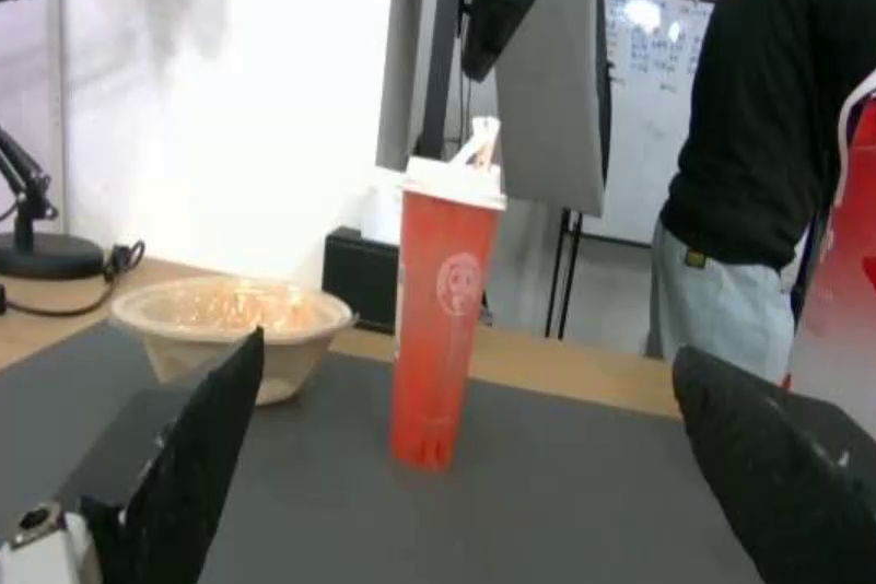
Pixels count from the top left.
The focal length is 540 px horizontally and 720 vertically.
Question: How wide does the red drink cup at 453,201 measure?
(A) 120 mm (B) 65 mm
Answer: (B) 65 mm

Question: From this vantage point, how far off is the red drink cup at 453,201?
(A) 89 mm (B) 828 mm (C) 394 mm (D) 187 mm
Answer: (C) 394 mm

